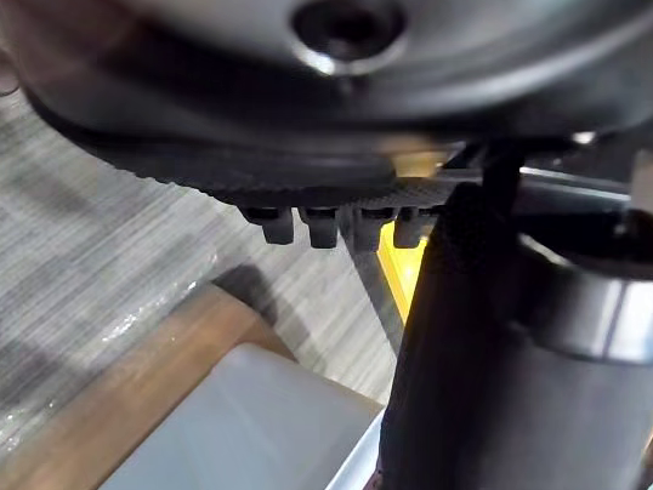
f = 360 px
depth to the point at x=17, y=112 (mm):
528
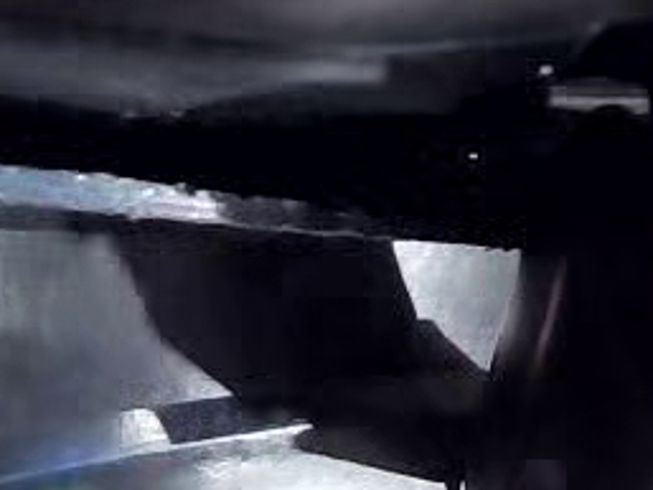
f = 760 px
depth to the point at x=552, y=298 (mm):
70
